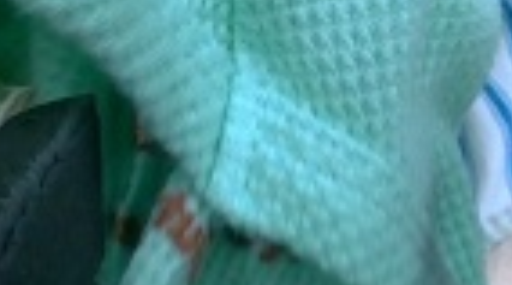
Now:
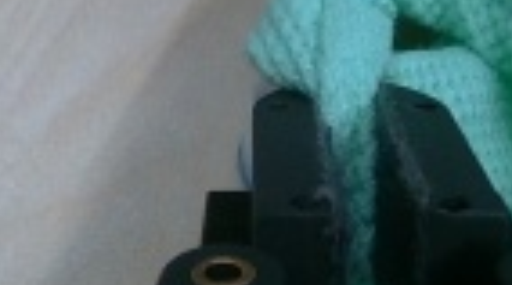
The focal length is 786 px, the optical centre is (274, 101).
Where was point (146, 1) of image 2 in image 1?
out of view
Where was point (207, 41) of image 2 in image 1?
out of view
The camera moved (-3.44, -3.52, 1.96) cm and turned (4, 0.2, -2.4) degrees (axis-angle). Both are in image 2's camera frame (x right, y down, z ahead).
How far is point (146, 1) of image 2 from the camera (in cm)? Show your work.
In image 1: out of view, so can't triangulate
Depth: about 15.6 cm
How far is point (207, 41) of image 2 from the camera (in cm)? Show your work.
In image 1: out of view, so can't triangulate
Depth: about 15.3 cm
